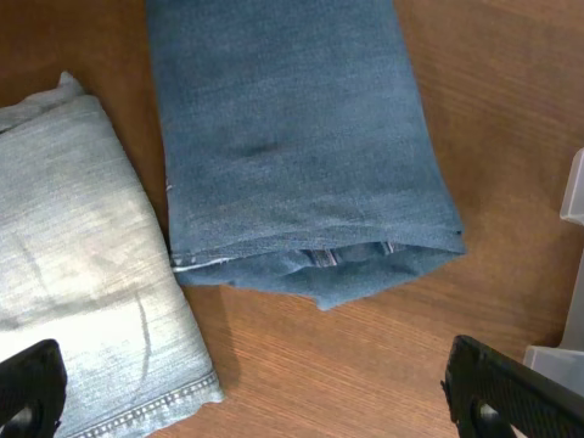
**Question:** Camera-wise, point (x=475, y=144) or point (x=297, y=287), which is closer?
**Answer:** point (x=297, y=287)

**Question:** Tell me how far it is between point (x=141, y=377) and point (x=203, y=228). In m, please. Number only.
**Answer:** 0.112

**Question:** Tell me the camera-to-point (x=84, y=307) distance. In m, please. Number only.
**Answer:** 0.253

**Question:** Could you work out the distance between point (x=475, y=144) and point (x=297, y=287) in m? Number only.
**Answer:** 0.190

